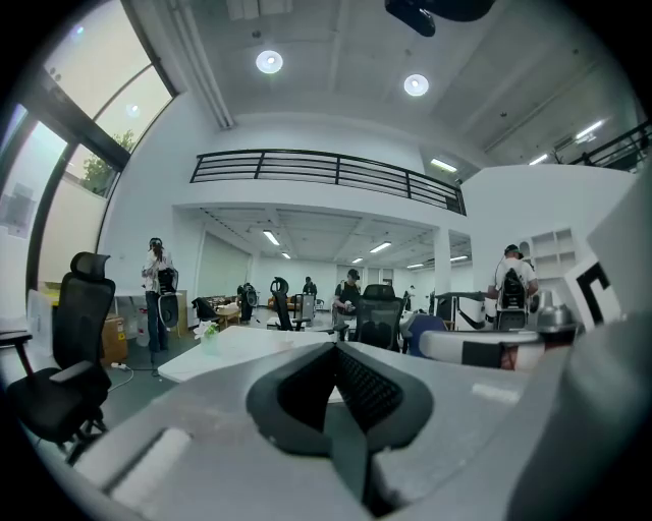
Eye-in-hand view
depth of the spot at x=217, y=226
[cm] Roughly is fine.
I'd say 366 centimetres.
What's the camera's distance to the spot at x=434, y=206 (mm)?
The spot at x=434, y=206 sits about 2551 millimetres away.
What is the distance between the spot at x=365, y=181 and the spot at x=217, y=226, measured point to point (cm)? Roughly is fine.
That's roughly 394 centimetres.
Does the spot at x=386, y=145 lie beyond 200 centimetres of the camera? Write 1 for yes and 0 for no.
1
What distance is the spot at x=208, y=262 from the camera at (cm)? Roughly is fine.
352 centimetres, roughly.
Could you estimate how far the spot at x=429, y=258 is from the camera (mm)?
Depth: 4793 millimetres.
